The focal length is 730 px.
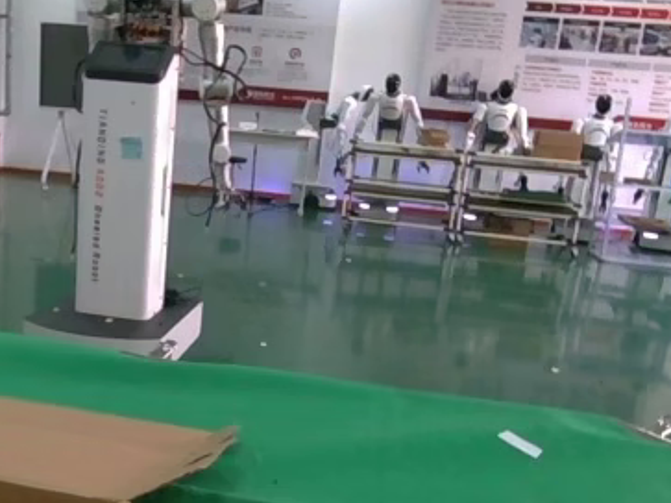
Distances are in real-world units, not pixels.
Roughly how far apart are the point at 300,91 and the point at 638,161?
286.7 cm

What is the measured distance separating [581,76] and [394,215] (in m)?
1.946

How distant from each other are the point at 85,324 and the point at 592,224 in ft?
15.478

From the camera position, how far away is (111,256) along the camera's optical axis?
2516 millimetres

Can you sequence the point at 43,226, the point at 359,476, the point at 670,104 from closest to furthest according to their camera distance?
the point at 359,476
the point at 43,226
the point at 670,104

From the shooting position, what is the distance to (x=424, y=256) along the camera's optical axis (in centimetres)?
543.4

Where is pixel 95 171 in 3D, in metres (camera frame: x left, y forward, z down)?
(0.833, 2.457, -0.280)

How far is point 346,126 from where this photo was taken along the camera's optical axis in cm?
624.9

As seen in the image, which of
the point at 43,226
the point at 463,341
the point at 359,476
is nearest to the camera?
the point at 359,476

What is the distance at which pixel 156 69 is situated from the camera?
2.398 metres

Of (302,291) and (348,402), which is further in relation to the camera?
(302,291)

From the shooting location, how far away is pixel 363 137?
20.517 ft

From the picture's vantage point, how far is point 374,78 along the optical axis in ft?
21.667

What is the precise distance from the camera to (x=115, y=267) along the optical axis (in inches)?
99.30

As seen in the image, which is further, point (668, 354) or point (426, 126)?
point (426, 126)

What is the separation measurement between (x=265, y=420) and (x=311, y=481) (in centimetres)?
12.4

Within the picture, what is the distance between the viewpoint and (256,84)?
6.612 meters

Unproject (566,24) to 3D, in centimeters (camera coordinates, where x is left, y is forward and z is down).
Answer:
(-188.0, 643.8, -185.6)

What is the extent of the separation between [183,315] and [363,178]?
364.3 cm

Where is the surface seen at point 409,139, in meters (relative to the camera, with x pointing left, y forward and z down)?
(-0.597, 6.298, -0.924)

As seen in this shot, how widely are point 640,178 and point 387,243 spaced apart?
2159mm

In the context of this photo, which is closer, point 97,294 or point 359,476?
point 359,476

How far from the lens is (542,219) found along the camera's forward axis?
6.104 meters
